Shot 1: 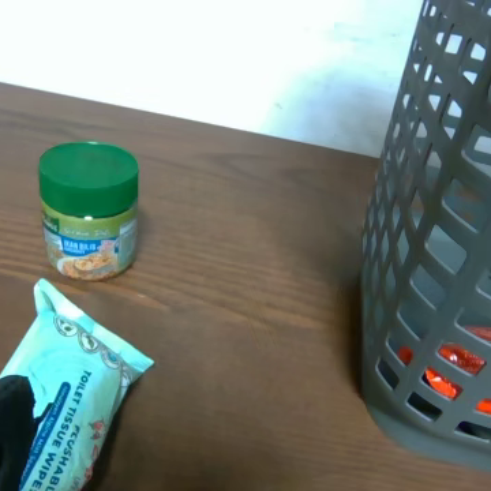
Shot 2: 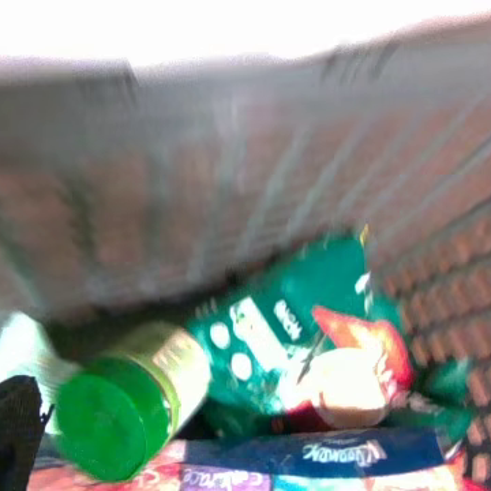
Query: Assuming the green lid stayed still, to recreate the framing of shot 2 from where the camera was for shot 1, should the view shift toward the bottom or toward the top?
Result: toward the top
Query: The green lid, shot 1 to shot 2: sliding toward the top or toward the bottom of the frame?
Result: toward the bottom
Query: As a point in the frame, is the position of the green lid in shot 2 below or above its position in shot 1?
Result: below
